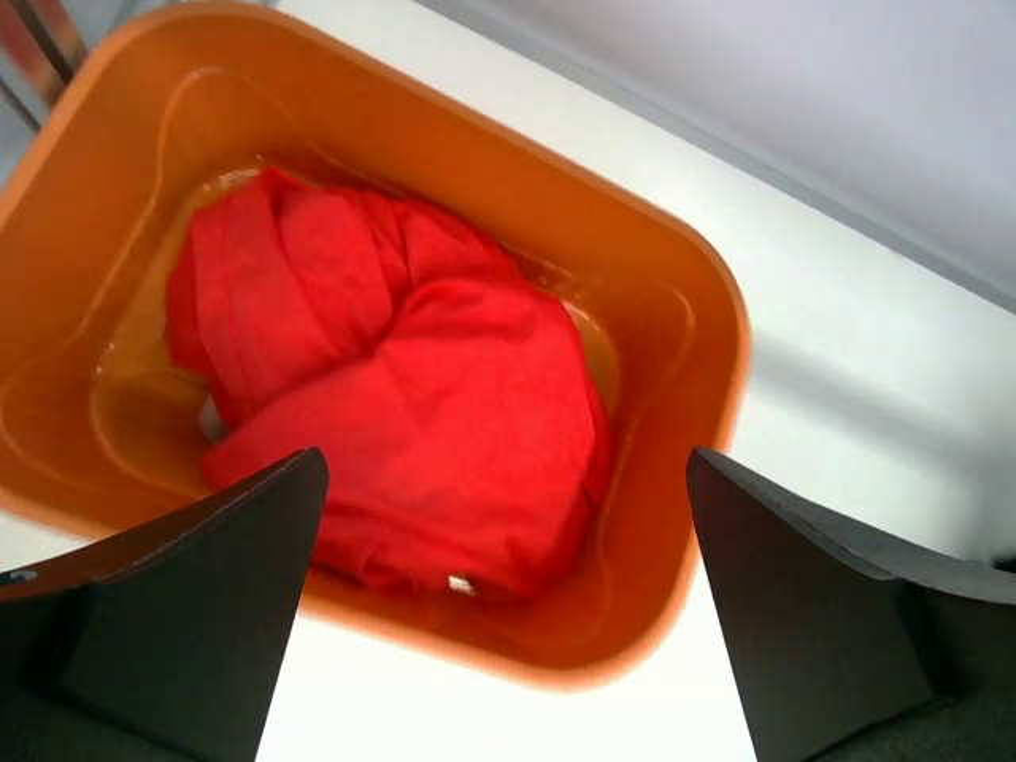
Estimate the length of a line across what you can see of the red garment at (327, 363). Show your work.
Actual size: about 31.8 cm
Edges: (165, 292), (606, 487)
Size in the image = sqrt((606 - 165)^2 + (487 - 292)^2) = 482 px
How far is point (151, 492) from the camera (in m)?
0.38
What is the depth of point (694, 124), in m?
0.59
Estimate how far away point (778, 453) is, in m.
0.57
